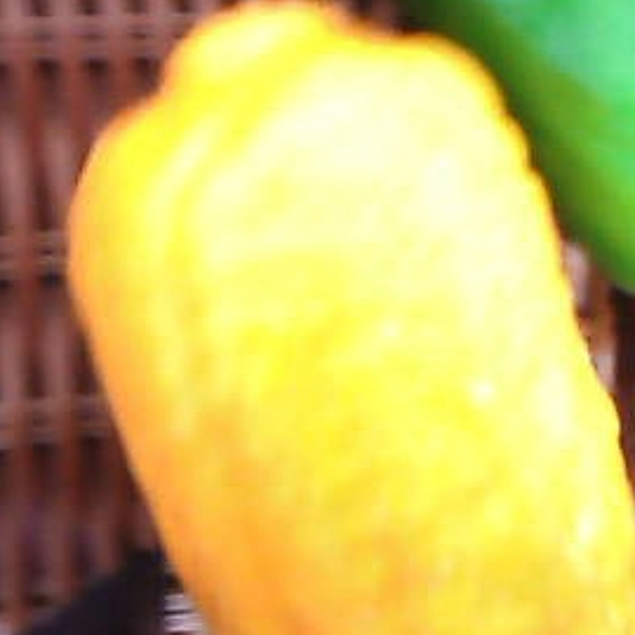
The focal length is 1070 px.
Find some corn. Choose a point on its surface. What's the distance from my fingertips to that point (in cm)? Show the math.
Where the fingertips would meet: at (435, 575), depth ≈ 12.3 cm
Corn: at (389, 457), depth ≈ 9.1 cm
Ahead = object depth − fingertip depth = 9.1 − 12.3 = -3.2 cm
Right of the fingertips ≈ -0.4 cm
Down from the fingertips ≈ -1.8 cm
Total distance = √(ahead² + right² + down²) = √((-3.2)² + (-0.4)² + (-1.8)²) = 3.7 cm
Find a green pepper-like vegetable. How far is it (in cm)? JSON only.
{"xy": [586, 22], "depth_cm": 10.9}
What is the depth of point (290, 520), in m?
0.091
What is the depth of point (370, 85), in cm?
9.2
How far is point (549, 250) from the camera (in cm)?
9.9
